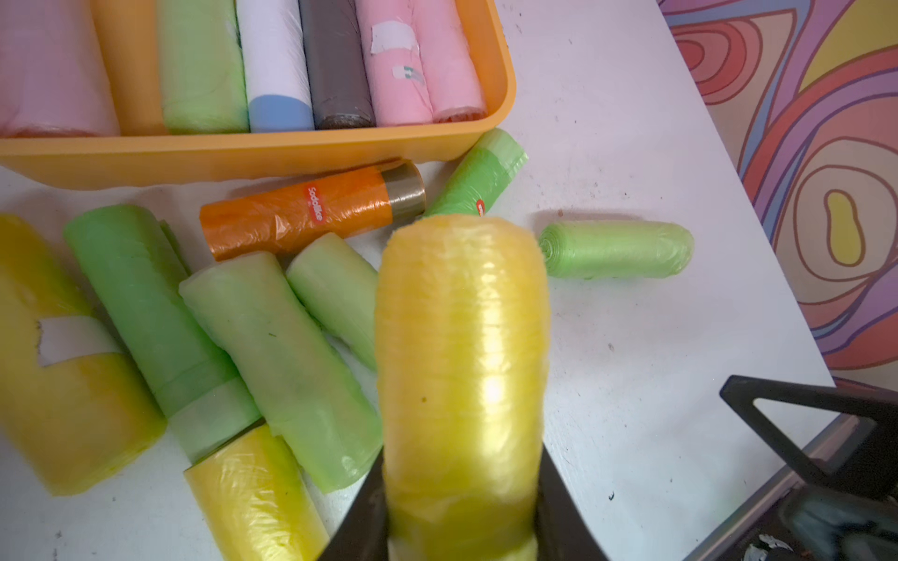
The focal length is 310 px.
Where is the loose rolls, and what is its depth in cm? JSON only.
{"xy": [272, 340], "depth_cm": 17.9}
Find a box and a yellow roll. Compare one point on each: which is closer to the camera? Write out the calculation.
Box: at (244, 154), depth ≈ 18.9 cm
Yellow roll: at (462, 340), depth ≈ 5.9 cm
Comparison: 5.9 < 18.9
Closer: yellow roll
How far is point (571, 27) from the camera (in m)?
0.399
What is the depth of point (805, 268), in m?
0.445
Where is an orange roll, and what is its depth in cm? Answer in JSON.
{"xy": [310, 210], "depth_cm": 21.3}
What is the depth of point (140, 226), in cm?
18.7
